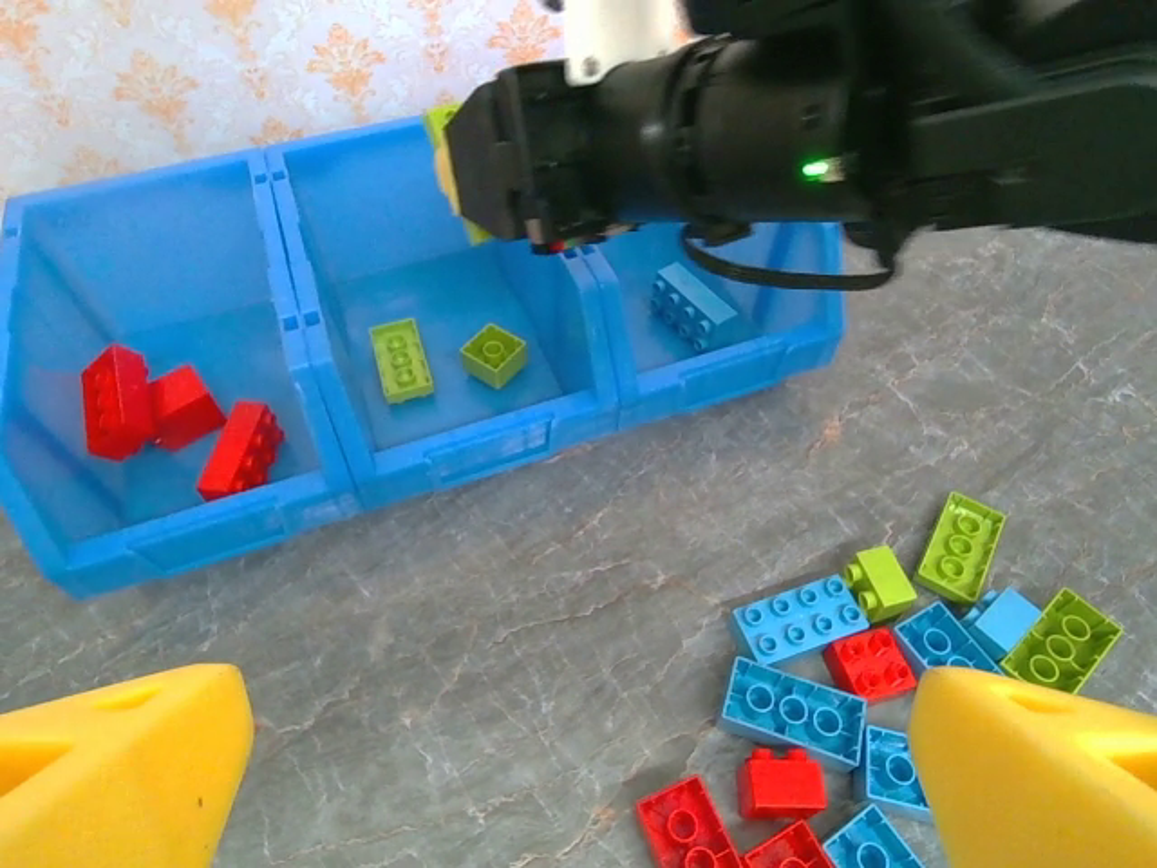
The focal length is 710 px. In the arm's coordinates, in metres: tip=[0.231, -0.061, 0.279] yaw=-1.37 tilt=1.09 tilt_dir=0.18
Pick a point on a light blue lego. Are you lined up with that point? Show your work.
Light blue lego: pixel (693, 304)
Where the gripper would land if lowered vertically: below the image
Gap right in the image: about 0.084 m
Gap up in the image: about 0.331 m
Image right, in the arm's axes = (cos(yaw), sin(yaw)) = (cos(-1.37), sin(-1.37)) = (0.199, -0.980)
Image up, in the arm's axes = (-sin(yaw), cos(yaw)) = (0.980, 0.199)
Move = gap right * image right + gap up * image up = 0.084 * (0.199, -0.980) + 0.331 * (0.980, 0.199) = (0.341, -0.016) m
New position = tip + move = (0.231, -0.061) + (0.341, -0.016) = (0.572, -0.077) m
Distance to move = sqrt(0.341^2 + (-0.016)^2) = 0.341 m
Lined up (within 0.02 m)? 0.341 >= 0.02, so no
